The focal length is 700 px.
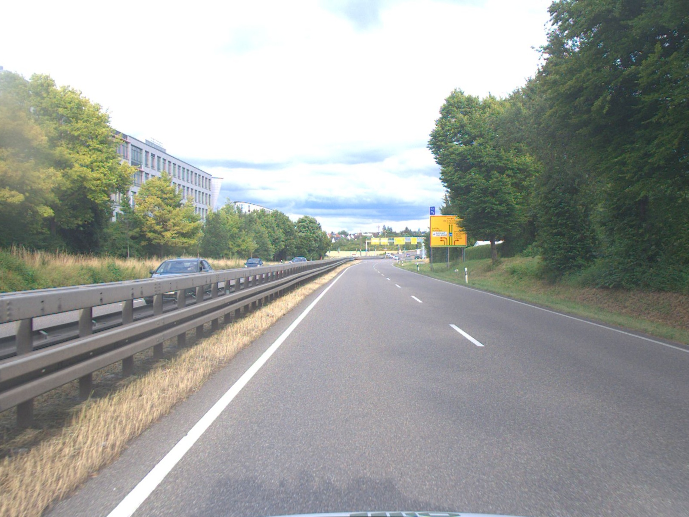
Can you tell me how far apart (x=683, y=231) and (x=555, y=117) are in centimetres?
601

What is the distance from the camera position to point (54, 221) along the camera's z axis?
51.4 meters

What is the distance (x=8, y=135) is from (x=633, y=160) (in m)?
33.2

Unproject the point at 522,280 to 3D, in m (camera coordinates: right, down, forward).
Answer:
(10.74, 1.27, 41.67)

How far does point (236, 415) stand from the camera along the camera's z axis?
6749 mm

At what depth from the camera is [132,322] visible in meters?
8.74

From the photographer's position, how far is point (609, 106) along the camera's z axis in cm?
2317

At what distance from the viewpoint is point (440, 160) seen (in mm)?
57192

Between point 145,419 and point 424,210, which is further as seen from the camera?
point 424,210

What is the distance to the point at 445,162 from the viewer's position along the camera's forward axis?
174ft

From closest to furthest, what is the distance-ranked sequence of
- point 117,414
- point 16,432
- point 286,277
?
point 16,432
point 117,414
point 286,277

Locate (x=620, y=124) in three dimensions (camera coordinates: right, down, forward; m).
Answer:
(9.99, -4.63, 24.83)

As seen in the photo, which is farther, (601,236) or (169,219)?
(169,219)

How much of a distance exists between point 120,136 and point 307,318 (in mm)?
39994

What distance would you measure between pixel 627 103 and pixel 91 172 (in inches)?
1453

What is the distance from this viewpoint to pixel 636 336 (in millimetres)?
13786

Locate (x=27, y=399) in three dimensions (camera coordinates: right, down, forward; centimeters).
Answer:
(-230, 97, 513)

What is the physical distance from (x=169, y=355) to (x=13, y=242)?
38.4 m

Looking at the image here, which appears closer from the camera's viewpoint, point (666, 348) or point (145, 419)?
point (145, 419)

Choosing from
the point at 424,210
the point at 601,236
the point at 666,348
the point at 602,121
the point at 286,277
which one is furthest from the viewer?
the point at 424,210

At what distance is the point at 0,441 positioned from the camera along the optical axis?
18.9ft

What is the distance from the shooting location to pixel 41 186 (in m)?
40.3

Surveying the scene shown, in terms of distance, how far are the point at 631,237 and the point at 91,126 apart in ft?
125
